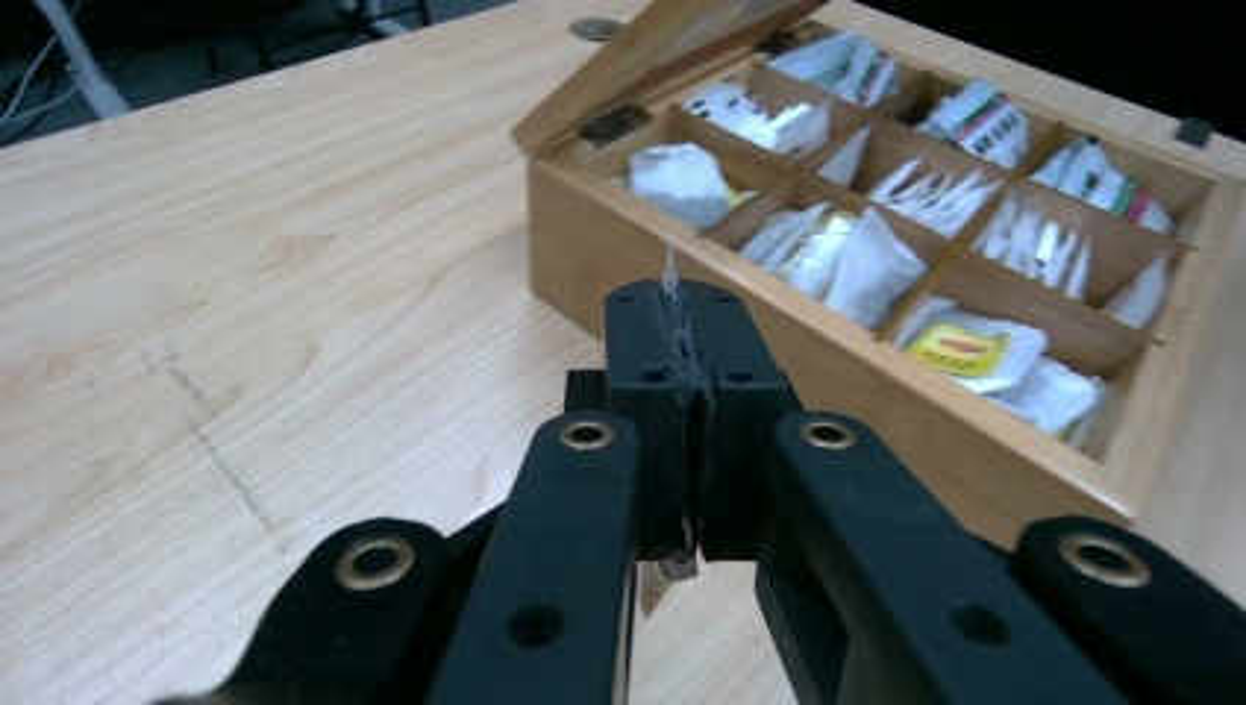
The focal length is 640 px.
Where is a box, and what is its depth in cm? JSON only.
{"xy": [1006, 474], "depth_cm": 18.2}
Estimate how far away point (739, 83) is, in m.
0.33
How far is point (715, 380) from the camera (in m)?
0.09
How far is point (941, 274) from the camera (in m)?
0.23
